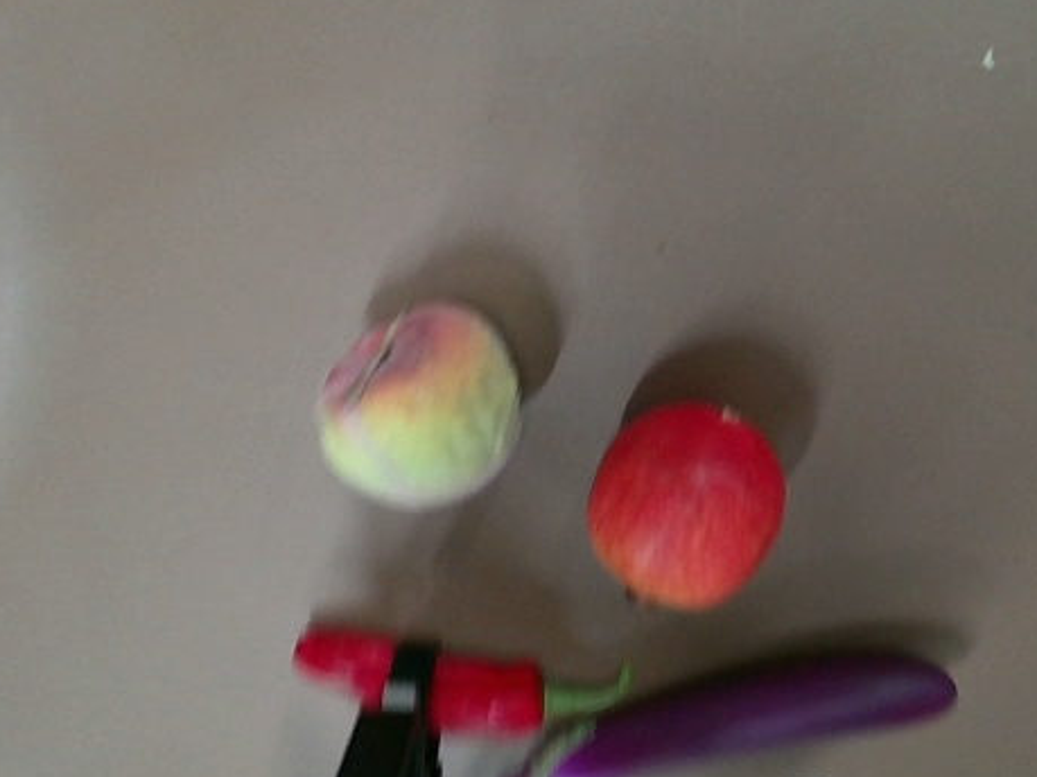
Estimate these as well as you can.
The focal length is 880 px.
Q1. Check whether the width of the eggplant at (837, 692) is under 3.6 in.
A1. Yes

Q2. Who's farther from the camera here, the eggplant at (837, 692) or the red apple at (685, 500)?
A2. eggplant

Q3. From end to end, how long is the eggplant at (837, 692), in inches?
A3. 8.7

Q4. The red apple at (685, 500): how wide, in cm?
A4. 7.1

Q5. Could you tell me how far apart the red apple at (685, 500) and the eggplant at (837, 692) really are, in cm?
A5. 14.4

